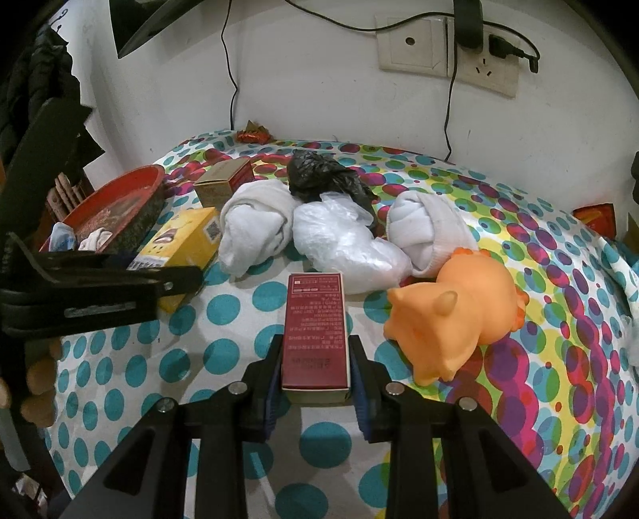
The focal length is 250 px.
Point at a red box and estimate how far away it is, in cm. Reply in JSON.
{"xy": [316, 368], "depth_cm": 9.6}
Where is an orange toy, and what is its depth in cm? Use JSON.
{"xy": [438, 323], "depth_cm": 8.5}
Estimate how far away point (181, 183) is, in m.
0.306
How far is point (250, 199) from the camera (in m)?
0.156
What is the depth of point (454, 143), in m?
0.242
